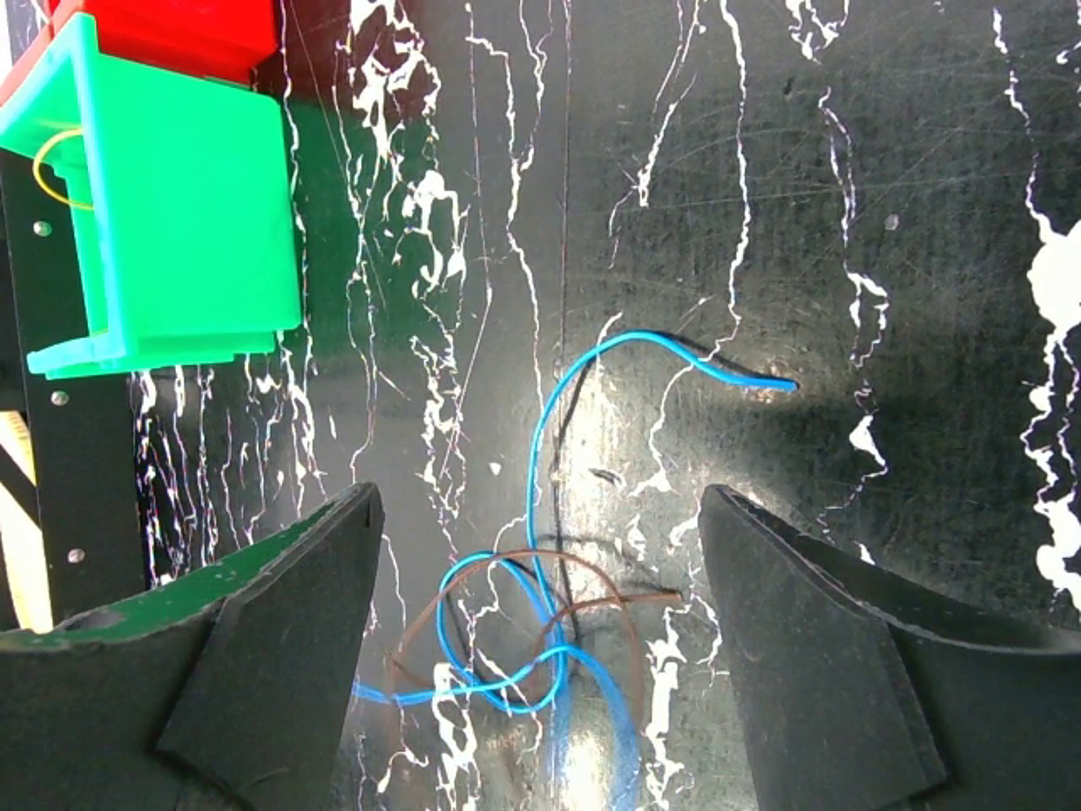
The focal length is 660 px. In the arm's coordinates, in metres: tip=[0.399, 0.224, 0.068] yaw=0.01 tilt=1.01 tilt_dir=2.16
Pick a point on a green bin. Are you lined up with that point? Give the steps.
Green bin: at (186, 249)
Spot straight below the gripper: (664, 467)
Error right in the image ≈ -0.179 m
Error up in the image ≈ 0.075 m
Image right, in the arm's axes = (cos(yaw), sin(yaw)) = (cos(0.01), sin(0.01)) = (1.000, 0.010)
Image up, in the arm's axes = (-sin(yaw), cos(yaw)) = (-0.010, 1.000)
Move = error right * image right + error up * image up = -0.179 * (1.000, 0.010) + 0.075 * (-0.010, 1.000) = (-0.180, 0.073) m
Goal = tip + move = (0.399, 0.224) + (-0.180, 0.073) = (0.219, 0.297) m
Length of the move = sqrt((-0.180)^2 + 0.073^2) = 0.194 m
Lined up (within 0.02 m)? 0.194 >= 0.02, so no
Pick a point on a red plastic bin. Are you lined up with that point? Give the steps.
Red plastic bin: at (196, 38)
Spot straight below the gripper: (664, 467)
Error right in the image ≈ -0.189 m
Error up in the image ≈ 0.162 m
Image right, in the arm's axes = (cos(yaw), sin(yaw)) = (cos(0.01), sin(0.01)) = (1.000, 0.010)
Image up, in the arm's axes = (-sin(yaw), cos(yaw)) = (-0.010, 1.000)
Move = error right * image right + error up * image up = -0.189 * (1.000, 0.010) + 0.162 * (-0.010, 1.000) = (-0.191, 0.160) m
Goal = tip + move = (0.399, 0.224) + (-0.191, 0.160) = (0.208, 0.384) m
Length of the move = sqrt((-0.191)^2 + 0.160^2) = 0.249 m
Lined up (within 0.02 m)? 0.249 >= 0.02, so no
